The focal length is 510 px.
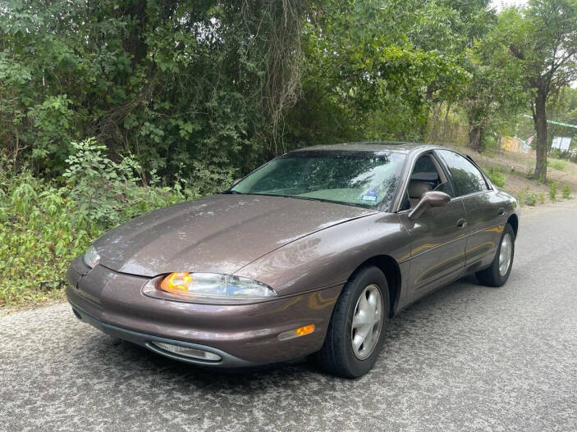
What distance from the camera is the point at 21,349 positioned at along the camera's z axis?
3.37 meters

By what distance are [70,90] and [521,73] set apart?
18.2 m

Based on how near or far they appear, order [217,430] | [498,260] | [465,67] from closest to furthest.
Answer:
[217,430] → [498,260] → [465,67]

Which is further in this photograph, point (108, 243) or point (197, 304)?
point (108, 243)

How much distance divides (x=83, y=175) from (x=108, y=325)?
13.8 feet

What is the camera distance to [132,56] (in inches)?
301

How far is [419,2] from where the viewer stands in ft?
38.6

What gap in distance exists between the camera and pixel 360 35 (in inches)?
321

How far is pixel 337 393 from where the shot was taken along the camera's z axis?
2919 millimetres

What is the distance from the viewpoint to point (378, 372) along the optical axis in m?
3.24

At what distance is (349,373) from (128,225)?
1.79 m

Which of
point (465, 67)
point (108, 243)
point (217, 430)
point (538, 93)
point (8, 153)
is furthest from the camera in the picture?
point (538, 93)

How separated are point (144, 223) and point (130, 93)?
4.92 metres

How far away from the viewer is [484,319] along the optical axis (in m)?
4.41

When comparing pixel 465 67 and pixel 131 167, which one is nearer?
pixel 131 167

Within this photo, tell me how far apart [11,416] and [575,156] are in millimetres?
75812

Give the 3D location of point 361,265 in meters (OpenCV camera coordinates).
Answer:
(0.45, 0.30, 3.16)

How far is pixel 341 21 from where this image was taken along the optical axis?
8213 mm

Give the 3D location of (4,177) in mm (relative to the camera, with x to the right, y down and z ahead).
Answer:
(-3761, -511, 6667)

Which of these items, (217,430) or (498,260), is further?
(498,260)

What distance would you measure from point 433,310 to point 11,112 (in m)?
5.97

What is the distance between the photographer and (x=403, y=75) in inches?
392

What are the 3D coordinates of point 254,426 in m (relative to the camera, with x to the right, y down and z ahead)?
(-0.17, 1.05, 2.51)
